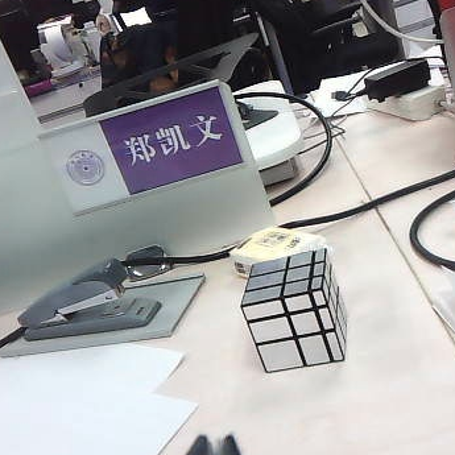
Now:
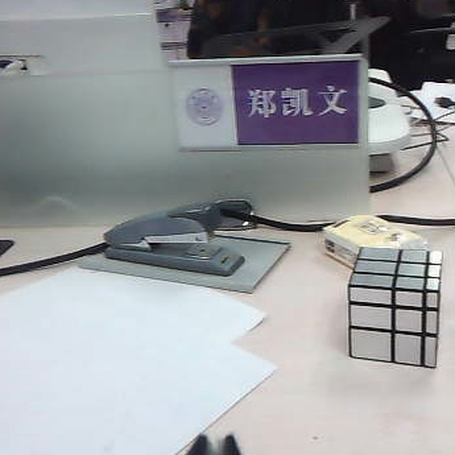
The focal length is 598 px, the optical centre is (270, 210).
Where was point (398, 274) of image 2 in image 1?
[286, 282]
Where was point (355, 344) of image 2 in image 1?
[267, 359]
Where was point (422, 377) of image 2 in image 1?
[334, 373]
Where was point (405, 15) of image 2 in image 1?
[306, 16]
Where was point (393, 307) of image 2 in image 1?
[287, 315]
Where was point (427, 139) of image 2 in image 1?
[323, 136]
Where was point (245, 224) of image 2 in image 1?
[162, 268]
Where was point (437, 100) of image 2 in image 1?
[333, 95]
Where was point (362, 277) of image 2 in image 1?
[253, 294]
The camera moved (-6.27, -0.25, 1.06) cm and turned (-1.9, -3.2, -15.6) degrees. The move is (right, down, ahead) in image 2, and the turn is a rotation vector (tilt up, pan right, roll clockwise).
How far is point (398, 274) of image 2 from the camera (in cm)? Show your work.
Match in image 1: (286, 282)
Lens distortion: small
Without the rotation = (286, 282) rotated by (1.9, 3.2, 15.6) degrees = (302, 268)
Shift in x = 302 - 398 = -96 px
Pixels from centre = 302 - 270 = 32 px
Depth = (focal length * move right - pixels from centre * move ahead) / shift = (598 * (-6.27) - 32 * 1.06) / (-96) = (-3749.46 - 33.92) / (-96) = -3783.38 / (-96) = 39.4 cm
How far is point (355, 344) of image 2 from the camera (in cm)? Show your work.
Match in image 1: (267, 359)
Lens distortion: small
Without the rotation = (267, 359) rotated by (1.9, 3.2, 15.6) degrees = (263, 337)
Shift in x = 263 - 355 = -92 px
Pixels from centre = 263 - 270 = -7 px
Depth = (focal length * move right - pixels from centre * move ahead) / shift = (598 * (-6.27) - (-7) * 1.06) / (-92) = (-3749.46 - (-7.42)) / (-92) = -3742.04 / (-92) = 40.7 cm
